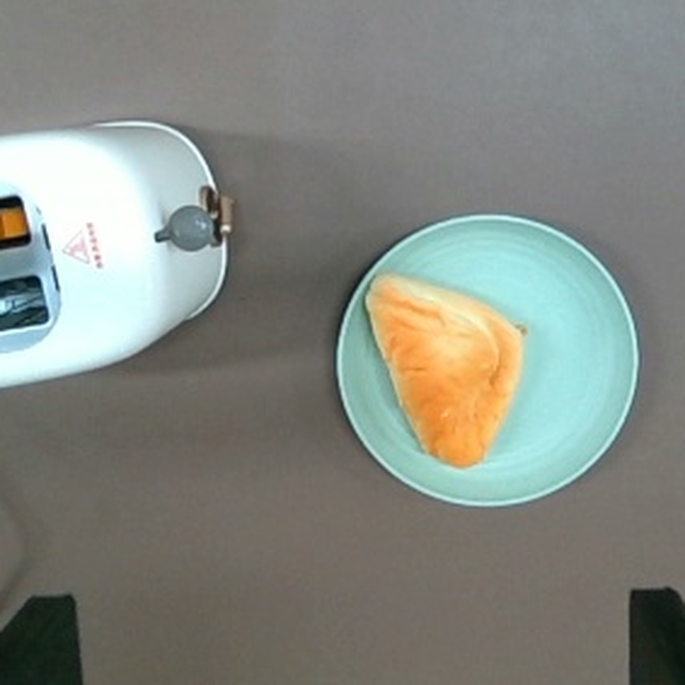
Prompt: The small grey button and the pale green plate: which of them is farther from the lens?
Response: The pale green plate is the farther one.

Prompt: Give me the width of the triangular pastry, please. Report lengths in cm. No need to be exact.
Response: 10 centimetres or so.

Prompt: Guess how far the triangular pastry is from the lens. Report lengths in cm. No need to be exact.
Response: Somewhere near 60 centimetres.

